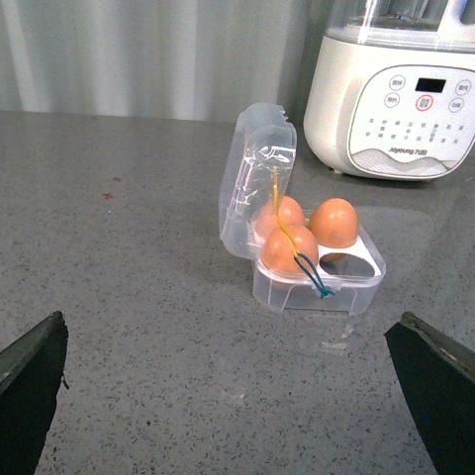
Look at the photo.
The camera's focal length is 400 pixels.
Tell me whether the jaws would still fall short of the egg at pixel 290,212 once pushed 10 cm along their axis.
Yes.
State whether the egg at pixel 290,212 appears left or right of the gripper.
Right.
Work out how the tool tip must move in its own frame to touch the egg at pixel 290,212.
7.2 cm right, then 7.1 cm down, then 21.7 cm forward.
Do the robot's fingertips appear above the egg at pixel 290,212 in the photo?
No.
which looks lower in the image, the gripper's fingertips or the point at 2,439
The point at 2,439.
